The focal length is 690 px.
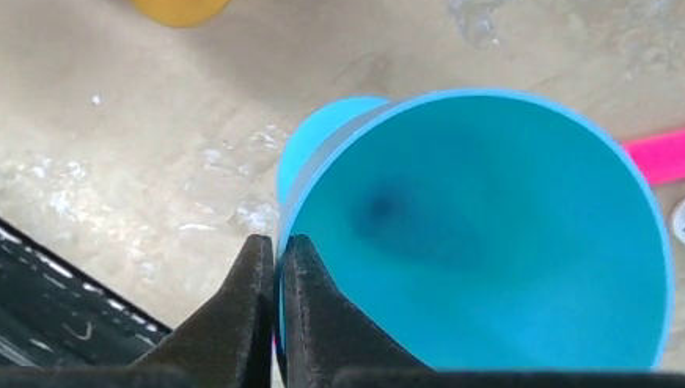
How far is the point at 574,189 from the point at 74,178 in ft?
1.096

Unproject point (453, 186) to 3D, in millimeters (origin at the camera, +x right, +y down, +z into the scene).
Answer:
(28, -2, 179)

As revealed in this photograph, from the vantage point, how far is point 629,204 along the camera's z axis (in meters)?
0.148

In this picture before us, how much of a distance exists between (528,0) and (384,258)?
0.246 metres

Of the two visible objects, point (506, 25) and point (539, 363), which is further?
point (506, 25)

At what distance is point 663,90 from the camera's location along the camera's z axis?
1.247 feet

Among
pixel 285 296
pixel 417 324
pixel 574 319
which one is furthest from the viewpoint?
pixel 417 324

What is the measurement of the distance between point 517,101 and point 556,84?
10.05 inches

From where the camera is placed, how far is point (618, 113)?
15.06 inches

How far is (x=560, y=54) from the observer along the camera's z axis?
38.3 centimetres

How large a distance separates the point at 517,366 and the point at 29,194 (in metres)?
0.344

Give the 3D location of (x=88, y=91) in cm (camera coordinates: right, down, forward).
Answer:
(-15.7, -6.3, 40.7)

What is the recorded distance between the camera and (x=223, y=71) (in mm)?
399

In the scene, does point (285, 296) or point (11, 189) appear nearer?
point (285, 296)

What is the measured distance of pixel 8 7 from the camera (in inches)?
16.09

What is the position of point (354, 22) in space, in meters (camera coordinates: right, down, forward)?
(0.006, -0.099, 0.392)

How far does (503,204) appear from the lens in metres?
0.173

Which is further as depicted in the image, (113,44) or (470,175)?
(113,44)

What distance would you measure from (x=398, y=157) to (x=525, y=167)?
0.107 feet

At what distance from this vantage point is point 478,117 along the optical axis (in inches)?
6.17

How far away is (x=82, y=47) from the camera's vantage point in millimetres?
406

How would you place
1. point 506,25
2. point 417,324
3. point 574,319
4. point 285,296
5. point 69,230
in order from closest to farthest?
1. point 285,296
2. point 574,319
3. point 417,324
4. point 506,25
5. point 69,230

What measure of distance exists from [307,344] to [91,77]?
1.196 ft
